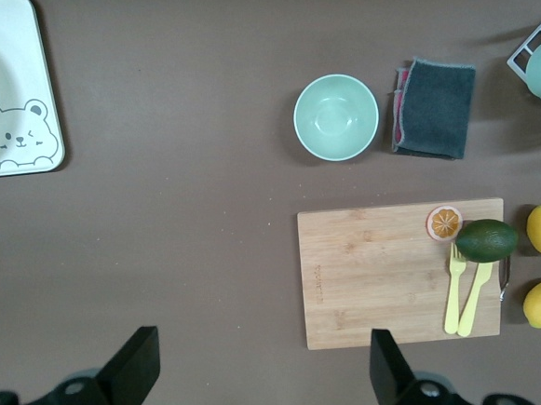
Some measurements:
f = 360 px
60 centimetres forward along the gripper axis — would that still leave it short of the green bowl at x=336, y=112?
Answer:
Nope.
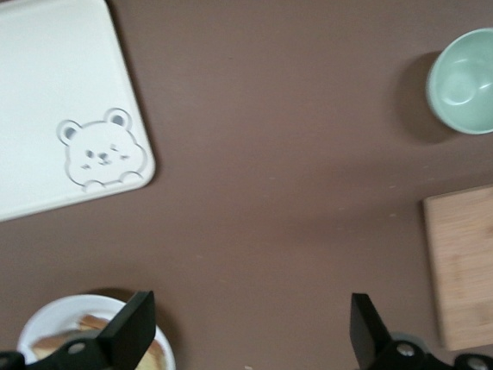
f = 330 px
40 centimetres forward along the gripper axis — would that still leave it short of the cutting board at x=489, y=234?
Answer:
Nope.
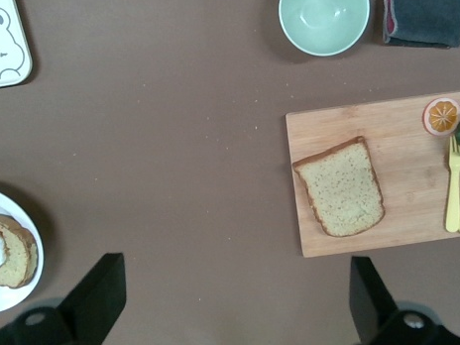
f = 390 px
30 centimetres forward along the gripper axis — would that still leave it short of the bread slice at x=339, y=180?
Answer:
Yep.
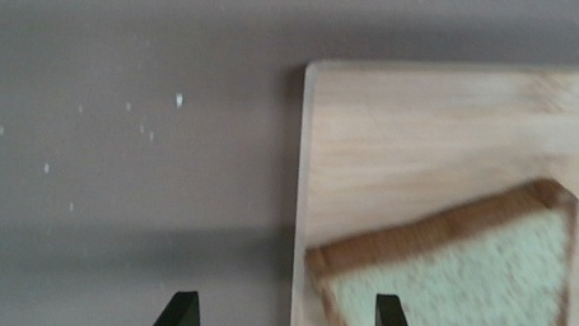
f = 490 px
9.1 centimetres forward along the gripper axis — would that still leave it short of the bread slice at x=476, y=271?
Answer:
Nope.
